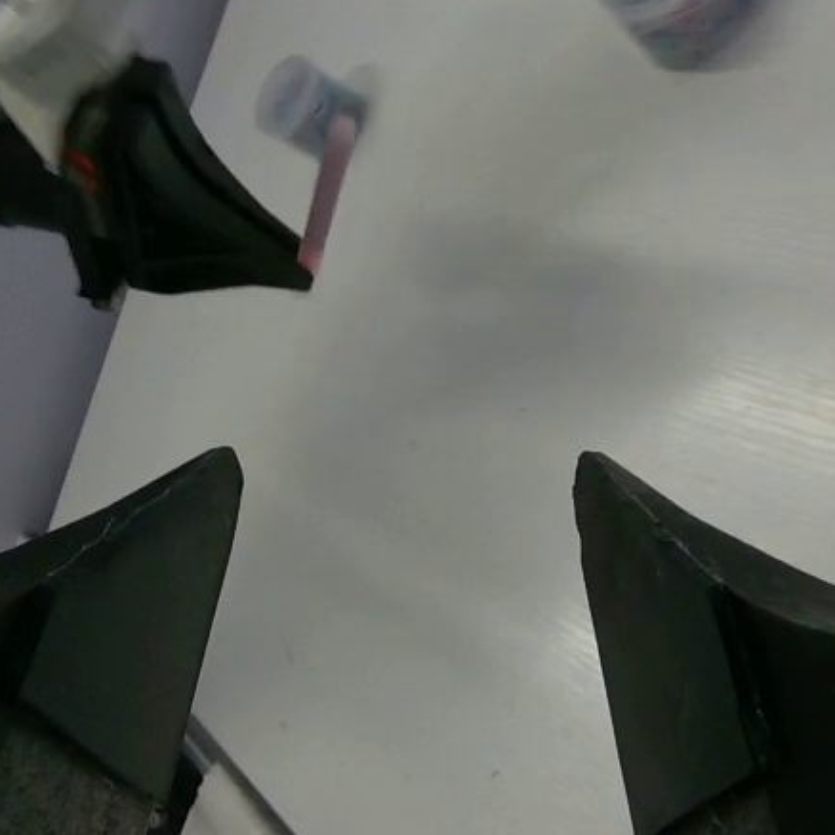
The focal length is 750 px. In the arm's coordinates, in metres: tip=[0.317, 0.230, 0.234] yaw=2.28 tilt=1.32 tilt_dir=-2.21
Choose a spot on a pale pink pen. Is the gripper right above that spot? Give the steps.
Pale pink pen: pixel (315, 244)
Going straight down, the gripper lands at: (783, 562)
Error right in the picture: about -0.150 m
Error up in the picture: about 0.149 m
Picture right, in the arm's axes = (cos(yaw), sin(yaw)) = (cos(2.28), sin(2.28)) = (-0.651, 0.759)
Picture up, in the arm's axes = (-sin(yaw), cos(yaw)) = (-0.759, -0.651)
Move = error right * picture right + error up * picture up = -0.150 * (-0.651, 0.759) + 0.149 * (-0.759, -0.651) = (-0.015, -0.211) m
Goal = tip + move = (0.317, 0.230) + (-0.015, -0.211) = (0.302, 0.019) m
Length of the move = sqrt((-0.015)^2 + (-0.211)^2) = 0.212 m
Lined up (within 0.02 m)? 0.212 >= 0.02, so no
